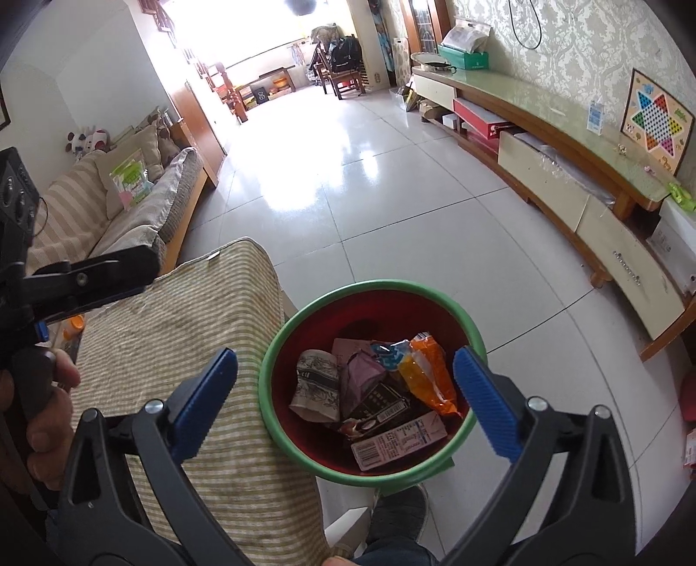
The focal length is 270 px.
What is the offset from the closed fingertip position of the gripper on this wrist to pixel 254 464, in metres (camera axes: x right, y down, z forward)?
(-0.092, 0.152, 0.074)

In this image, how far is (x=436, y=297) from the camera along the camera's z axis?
0.979 feet

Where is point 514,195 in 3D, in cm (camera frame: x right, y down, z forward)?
(72.3, -33.2, 95.6)

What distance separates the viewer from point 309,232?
1.109 meters

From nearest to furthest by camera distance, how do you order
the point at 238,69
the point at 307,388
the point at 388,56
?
1. the point at 307,388
2. the point at 388,56
3. the point at 238,69

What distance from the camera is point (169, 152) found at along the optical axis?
1290 mm

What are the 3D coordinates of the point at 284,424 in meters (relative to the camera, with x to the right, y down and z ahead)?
(-0.065, 0.160, 0.245)

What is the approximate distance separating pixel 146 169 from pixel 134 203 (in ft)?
0.703

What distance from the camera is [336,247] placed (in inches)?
39.84

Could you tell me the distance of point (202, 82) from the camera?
1.871m

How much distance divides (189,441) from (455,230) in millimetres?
994

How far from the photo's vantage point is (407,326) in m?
0.356

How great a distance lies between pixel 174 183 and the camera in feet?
3.743

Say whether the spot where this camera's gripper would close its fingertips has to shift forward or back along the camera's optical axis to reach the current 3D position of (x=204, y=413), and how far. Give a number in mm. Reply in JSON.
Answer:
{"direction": "back", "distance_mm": 52}

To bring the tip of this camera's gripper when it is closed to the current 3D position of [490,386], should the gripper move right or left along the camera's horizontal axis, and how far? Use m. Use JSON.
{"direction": "right", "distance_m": 0.050}

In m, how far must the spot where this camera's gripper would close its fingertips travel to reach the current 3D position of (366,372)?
0.204

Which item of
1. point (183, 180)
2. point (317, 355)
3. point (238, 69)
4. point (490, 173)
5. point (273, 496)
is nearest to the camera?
point (273, 496)

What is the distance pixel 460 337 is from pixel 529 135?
96.9 centimetres

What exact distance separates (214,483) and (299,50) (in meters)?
4.843

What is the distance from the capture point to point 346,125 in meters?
1.836

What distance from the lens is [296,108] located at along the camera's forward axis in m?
2.617

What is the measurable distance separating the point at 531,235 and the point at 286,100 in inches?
143.05

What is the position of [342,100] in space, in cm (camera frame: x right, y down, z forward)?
(-4.1, -178.4, 237.0)

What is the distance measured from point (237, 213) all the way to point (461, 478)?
153.0 centimetres

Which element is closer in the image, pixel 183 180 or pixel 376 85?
pixel 183 180

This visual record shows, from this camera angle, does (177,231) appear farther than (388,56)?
No

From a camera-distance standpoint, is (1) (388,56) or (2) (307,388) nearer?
(2) (307,388)
